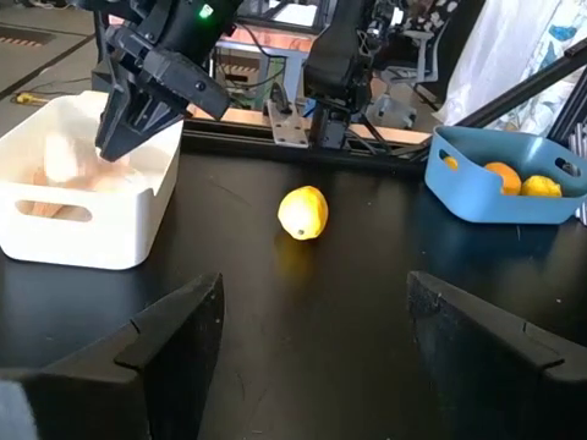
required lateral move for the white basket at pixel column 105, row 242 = left
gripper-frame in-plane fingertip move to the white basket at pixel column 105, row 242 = left: 15.8 centimetres and down: 7.1 centimetres
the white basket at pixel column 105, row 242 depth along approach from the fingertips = 20.5 centimetres
